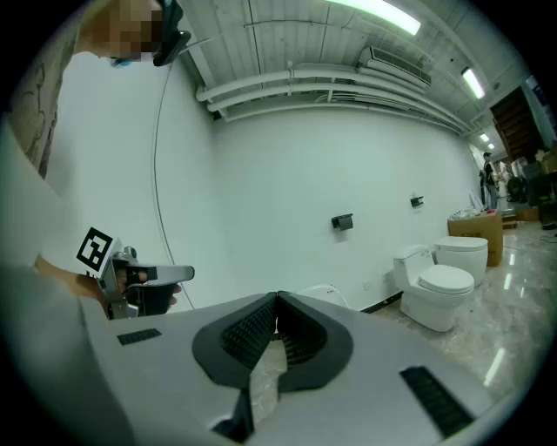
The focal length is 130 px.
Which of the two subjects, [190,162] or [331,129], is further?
[331,129]

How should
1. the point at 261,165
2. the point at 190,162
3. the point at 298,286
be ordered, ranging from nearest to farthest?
the point at 190,162 → the point at 298,286 → the point at 261,165

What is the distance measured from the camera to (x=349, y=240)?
1150 mm

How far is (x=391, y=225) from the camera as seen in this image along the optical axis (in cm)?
114.2

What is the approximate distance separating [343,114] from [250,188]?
154.7 centimetres

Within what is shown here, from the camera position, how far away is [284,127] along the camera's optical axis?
1.314m

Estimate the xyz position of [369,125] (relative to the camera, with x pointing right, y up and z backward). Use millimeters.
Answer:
(1190, 1294, -1284)

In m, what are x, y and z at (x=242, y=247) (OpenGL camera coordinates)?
(-0.341, -0.229, -1.187)

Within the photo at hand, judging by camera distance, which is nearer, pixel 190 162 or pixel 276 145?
pixel 190 162

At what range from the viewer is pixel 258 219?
1209 mm

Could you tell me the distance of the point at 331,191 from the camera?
1.208m

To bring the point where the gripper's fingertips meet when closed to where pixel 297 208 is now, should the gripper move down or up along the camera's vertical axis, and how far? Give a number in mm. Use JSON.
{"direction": "up", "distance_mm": 189}

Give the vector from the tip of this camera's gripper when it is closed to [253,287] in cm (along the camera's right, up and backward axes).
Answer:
(-22.8, -54.1, -103.6)

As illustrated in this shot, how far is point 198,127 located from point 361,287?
2.269m

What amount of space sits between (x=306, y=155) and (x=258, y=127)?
2.199 feet

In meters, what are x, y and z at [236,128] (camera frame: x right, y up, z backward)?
(-0.515, 1.145, -1.345)

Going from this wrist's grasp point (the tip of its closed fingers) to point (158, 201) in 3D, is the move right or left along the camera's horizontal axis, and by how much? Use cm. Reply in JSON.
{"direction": "left", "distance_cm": 63.0}

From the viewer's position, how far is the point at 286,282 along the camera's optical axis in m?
1.135

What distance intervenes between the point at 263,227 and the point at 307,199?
49.5cm

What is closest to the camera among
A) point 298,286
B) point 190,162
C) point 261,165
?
point 190,162

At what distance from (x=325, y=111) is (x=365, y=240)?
1.620 meters

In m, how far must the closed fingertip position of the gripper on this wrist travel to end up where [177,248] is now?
0.777

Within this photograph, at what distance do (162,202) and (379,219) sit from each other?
1770mm

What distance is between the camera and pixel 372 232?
114.5cm

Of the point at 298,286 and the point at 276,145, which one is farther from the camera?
the point at 276,145

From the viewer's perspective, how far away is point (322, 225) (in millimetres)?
1177

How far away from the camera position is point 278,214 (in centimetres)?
120.6
